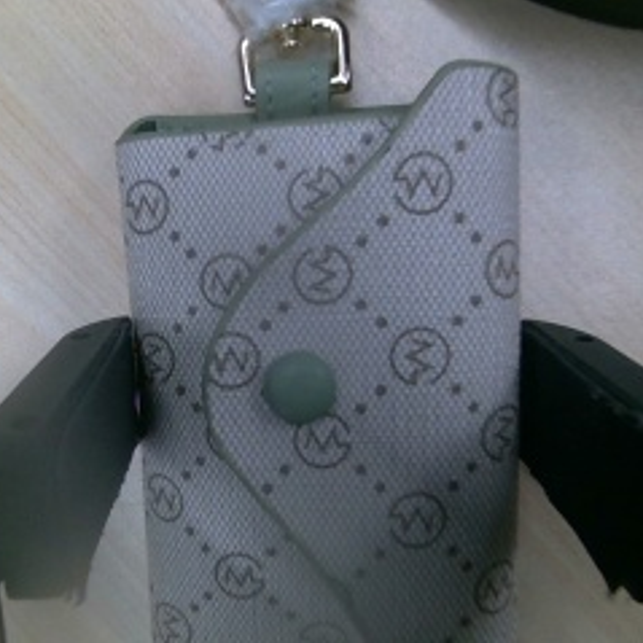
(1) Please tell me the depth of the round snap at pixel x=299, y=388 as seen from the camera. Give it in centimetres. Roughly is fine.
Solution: about 8 centimetres
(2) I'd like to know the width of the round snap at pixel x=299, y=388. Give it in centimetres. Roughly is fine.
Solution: about 1 centimetre
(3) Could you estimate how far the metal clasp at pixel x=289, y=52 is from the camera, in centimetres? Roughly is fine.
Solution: about 10 centimetres
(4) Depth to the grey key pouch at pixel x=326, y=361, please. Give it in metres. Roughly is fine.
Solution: about 0.08 metres
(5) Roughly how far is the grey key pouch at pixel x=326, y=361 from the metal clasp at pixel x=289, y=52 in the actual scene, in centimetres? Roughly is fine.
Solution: about 5 centimetres
